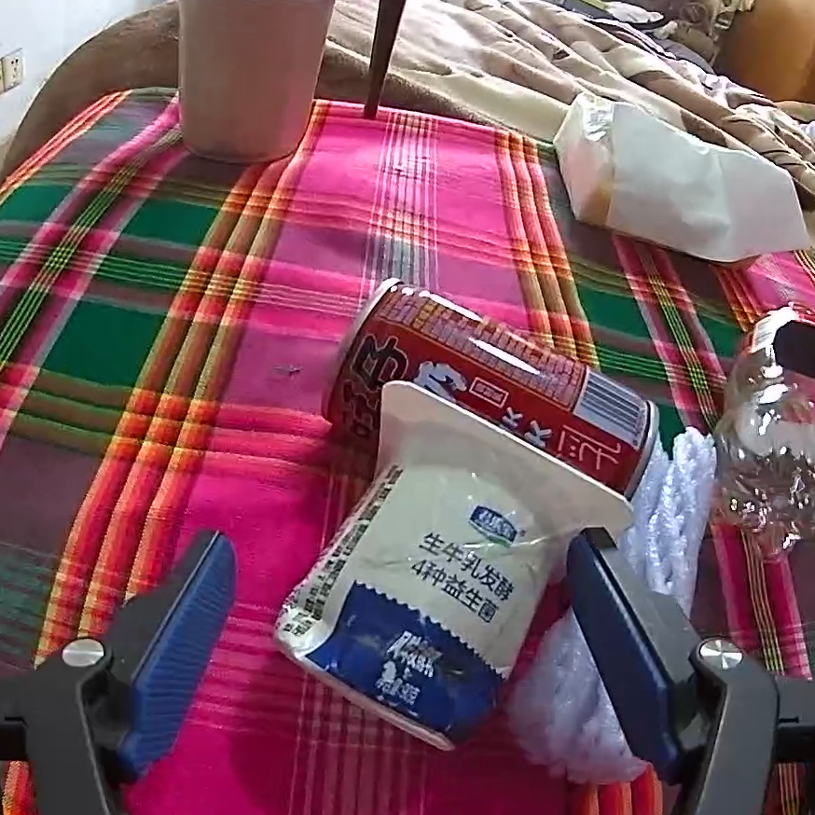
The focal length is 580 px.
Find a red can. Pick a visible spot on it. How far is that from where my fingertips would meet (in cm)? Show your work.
Where the fingertips would meet: at (398, 539), depth ≈ 13.1 cm
Red can: at (490, 380), depth ≈ 14.0 cm
Ahead = object depth - fingertip depth = 14.0 - 13.1 = 0.9 cm
Right of the fingertips ≈ 2.3 cm
Down from the fingertips ≈ -3.7 cm
Total distance = √(ahead² + right² + down²) = √(0.9² + 2.3² + (-3.7)²) = 4.4 cm
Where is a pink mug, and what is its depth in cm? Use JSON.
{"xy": [245, 44], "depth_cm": 22.9}
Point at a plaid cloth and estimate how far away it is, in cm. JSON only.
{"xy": [34, 304], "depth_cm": 18.2}
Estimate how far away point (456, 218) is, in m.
0.28
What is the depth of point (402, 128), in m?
0.33
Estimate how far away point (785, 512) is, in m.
0.16
